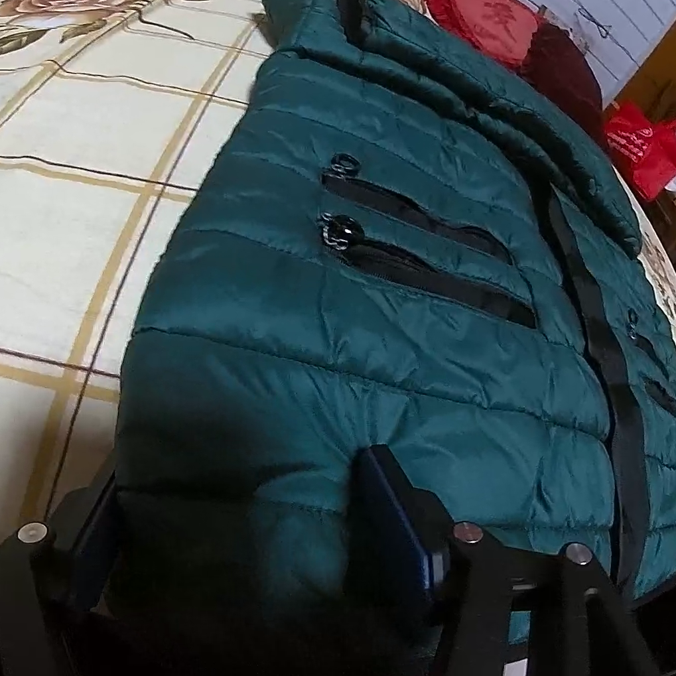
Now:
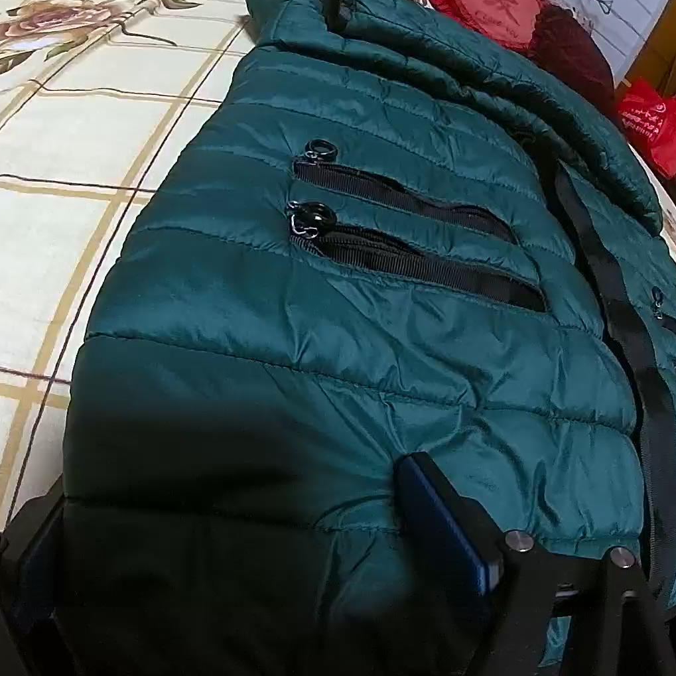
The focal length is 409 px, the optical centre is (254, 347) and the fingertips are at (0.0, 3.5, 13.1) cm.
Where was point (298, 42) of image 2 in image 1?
[319, 51]
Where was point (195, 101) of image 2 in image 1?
[216, 99]
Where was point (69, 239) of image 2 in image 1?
[101, 230]
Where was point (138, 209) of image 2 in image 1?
[176, 207]
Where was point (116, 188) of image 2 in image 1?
[145, 180]
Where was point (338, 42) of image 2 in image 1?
[356, 54]
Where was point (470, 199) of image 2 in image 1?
[473, 220]
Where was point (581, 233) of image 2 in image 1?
[568, 255]
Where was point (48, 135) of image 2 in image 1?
[72, 120]
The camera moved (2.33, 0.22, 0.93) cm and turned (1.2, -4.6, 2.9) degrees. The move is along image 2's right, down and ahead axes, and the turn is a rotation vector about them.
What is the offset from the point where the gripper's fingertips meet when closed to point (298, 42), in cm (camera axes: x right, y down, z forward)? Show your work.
Same point in image 1: (319, 51)
Lens distortion: large, but it mostly cancels out here
Without the rotation = (319, 51) rotated by (-1.2, 4.6, -2.9) degrees = (337, 56)
Disparity in x = 337 - 298 = 39 px
Pixels from centre = 337 - 254 = 83 px
Depth = (focal length * move right - pixels from centre * move ahead) / disparity = (409 * 2.33 - 83 * 0.93) / 39 = (952.97 - 77.19) / 39 = 875.78 / 39 = 22.5 cm
Right of the camera ≈ 3.1 cm
Down from the camera ≈ -21.2 cm
Offset = (right, down, depth) - fingertips = (3.1, -21.2, 22.5) - (0.0, 3.5, 13.1) = (3.1, -24.7, 9.4) cm
Between the fingers? no
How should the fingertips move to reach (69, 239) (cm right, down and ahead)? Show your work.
Same point in image 1: (101, 230)
Lens distortion: too large to triangulate
Depth ≈ 15.3 cm
Right of the camera ≈ -7.6 cm
Down from the camera ≈ -4.5 cm
Offset = (right, down, depth) - fingertips = (-7.6, -4.5, 15.3) - (0.0, 3.5, 13.1) = (-7.6, -8.0, 2.2) cm
Between the fingers? no
